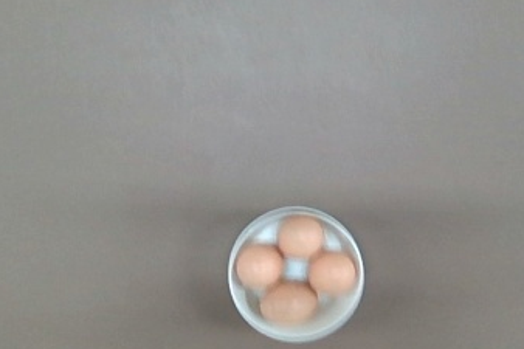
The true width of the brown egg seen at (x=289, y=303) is 0.036 m.
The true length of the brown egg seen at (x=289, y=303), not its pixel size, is 0.051 m.
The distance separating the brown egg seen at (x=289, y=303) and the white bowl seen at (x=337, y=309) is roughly 0.045 m.
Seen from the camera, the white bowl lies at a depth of 0.545 m.
